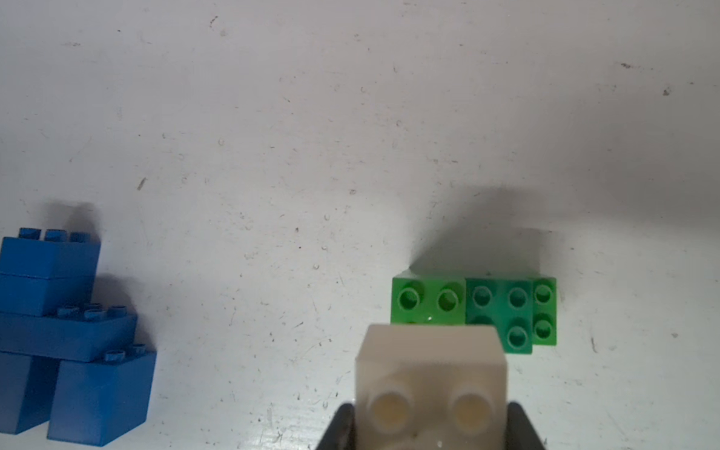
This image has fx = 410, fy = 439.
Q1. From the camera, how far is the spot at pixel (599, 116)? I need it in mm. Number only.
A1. 230

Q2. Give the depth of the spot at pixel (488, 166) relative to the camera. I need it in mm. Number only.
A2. 243

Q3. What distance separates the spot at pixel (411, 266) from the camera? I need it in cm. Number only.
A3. 25.0

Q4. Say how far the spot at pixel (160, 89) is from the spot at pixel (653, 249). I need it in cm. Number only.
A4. 32.7

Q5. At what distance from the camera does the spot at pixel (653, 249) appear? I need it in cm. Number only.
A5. 22.0

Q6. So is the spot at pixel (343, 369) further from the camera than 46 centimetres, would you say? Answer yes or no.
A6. No

